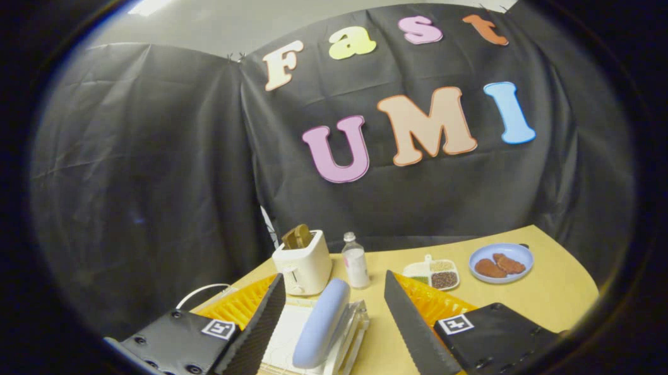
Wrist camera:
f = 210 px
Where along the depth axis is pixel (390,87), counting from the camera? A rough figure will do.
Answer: 75cm
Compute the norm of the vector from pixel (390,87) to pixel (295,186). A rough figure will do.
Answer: 70cm
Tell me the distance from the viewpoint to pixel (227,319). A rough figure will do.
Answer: 7cm
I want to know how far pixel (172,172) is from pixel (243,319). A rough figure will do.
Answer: 89cm
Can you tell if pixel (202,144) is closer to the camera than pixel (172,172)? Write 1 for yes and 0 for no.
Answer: 0
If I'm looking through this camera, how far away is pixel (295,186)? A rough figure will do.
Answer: 104cm
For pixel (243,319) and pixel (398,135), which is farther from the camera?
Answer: Pixel (398,135)
